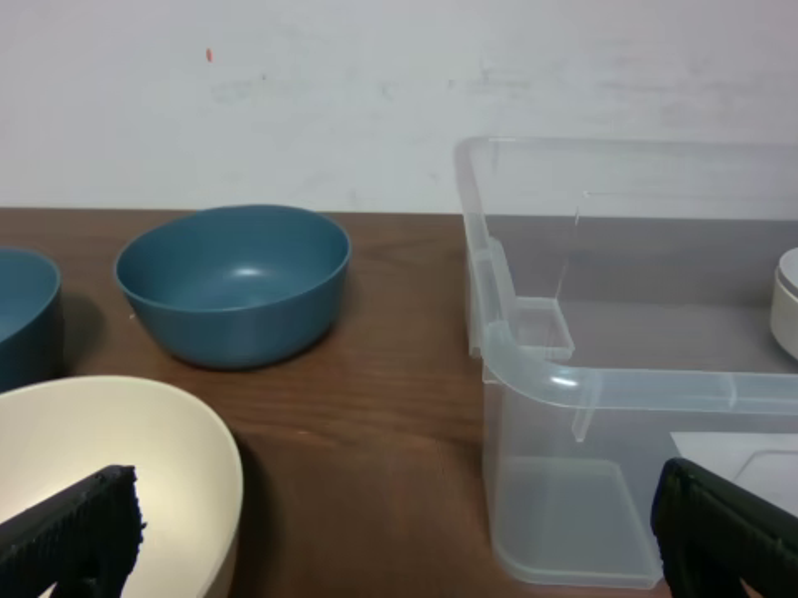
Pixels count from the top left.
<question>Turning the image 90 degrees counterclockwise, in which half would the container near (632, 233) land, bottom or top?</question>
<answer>top</answer>
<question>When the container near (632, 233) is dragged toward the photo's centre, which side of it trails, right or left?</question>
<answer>right</answer>
